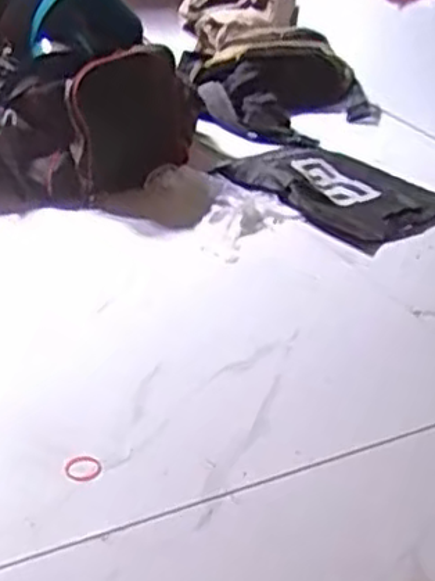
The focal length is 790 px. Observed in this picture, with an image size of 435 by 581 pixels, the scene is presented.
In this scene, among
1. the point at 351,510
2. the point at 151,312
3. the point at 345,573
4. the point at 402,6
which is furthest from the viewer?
the point at 402,6

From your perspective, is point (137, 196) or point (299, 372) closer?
point (299, 372)

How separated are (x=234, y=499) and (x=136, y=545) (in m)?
0.097

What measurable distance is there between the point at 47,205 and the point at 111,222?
9.8cm

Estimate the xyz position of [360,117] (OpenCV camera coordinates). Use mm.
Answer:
(273, -325, 1545)

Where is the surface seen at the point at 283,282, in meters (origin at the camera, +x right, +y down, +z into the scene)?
(0.084, -0.009, 1.010)

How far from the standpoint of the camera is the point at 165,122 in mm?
1228

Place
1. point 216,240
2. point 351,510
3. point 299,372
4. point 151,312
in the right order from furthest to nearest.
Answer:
point 216,240 > point 151,312 > point 299,372 > point 351,510

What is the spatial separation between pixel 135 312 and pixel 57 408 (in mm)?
196

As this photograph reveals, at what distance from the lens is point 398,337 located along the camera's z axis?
904 mm

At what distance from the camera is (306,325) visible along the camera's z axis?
936mm

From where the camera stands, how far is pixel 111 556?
60.6 cm

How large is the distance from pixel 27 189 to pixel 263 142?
45.2 cm

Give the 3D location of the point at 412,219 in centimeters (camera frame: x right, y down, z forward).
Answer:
(28.9, -10.3, 118.5)

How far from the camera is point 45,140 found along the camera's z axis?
1.206 m

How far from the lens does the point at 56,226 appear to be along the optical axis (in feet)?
3.742

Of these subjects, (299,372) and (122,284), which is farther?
(122,284)

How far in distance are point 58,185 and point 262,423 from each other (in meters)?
0.565

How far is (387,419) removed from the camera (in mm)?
763

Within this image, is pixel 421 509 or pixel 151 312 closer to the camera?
pixel 421 509

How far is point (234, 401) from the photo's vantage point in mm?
795

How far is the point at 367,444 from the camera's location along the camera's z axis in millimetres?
735

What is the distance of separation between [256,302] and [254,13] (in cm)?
101.6
